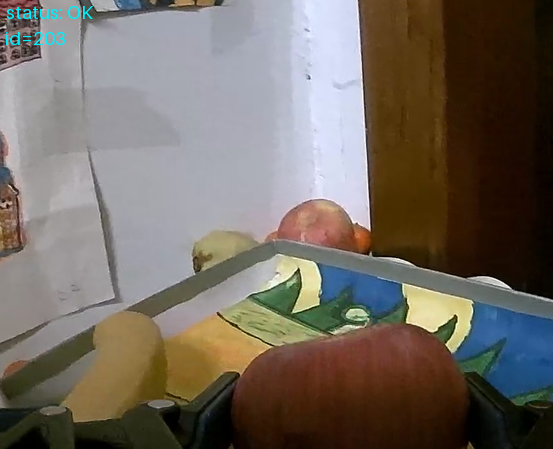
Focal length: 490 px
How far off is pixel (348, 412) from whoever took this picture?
around 9.8 cm
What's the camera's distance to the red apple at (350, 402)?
around 9.8 cm
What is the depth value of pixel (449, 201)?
around 40.0 cm
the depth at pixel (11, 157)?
around 29.8 cm
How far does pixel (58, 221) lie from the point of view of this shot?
around 32.8 cm
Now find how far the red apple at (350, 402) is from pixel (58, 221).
around 28.9 cm
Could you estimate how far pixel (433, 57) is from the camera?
around 36.5 cm
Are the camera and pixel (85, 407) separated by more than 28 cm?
no
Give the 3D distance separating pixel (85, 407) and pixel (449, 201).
around 33.0 cm
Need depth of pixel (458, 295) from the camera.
around 30.9 cm
